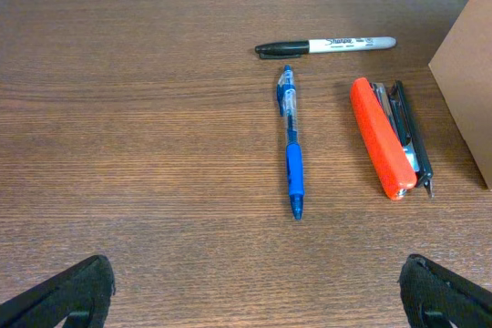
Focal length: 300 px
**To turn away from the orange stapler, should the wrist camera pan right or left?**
left

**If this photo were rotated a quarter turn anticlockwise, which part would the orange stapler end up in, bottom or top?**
top

